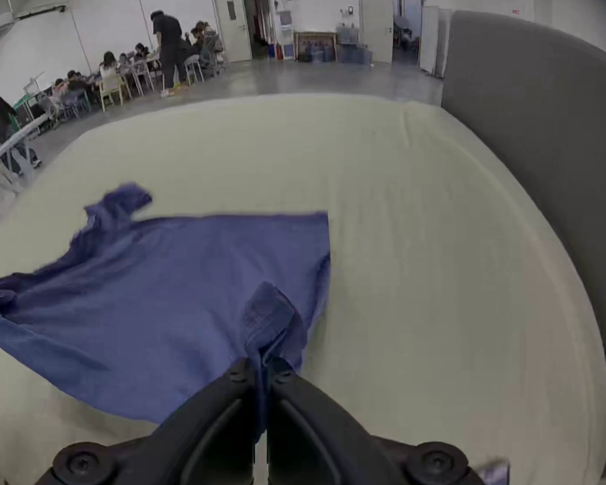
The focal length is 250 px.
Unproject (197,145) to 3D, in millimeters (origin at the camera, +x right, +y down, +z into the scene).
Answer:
(-300, -292, 662)

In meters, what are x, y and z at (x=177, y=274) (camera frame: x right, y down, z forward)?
(-0.148, 0.037, 0.268)

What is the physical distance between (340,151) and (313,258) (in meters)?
0.367

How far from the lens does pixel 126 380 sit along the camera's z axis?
0.532 feet

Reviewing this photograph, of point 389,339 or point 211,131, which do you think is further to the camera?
point 211,131

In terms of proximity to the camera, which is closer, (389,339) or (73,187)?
(389,339)

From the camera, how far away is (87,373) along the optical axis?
15.8 centimetres

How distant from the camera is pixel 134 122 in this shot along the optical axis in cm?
95.3

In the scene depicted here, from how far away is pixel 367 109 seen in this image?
0.873 metres

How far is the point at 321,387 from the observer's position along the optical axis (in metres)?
0.254

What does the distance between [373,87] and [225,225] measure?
3.881 meters

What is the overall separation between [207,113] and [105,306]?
0.907 m

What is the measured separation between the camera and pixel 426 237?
1.366 feet

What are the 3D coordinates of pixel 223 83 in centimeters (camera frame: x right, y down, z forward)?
(-126.8, -284.3, 371.6)

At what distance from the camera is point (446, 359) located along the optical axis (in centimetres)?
27.2

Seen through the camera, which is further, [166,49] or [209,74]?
[209,74]

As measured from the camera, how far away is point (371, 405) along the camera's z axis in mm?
240

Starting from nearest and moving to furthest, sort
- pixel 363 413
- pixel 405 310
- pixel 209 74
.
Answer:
pixel 363 413
pixel 405 310
pixel 209 74

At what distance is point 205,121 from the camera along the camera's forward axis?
82.0 centimetres

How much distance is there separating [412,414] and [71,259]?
2.029 ft

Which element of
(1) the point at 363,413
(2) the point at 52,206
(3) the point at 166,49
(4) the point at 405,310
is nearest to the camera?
(1) the point at 363,413

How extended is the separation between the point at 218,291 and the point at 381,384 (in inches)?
8.51

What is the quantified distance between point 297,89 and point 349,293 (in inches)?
138.77
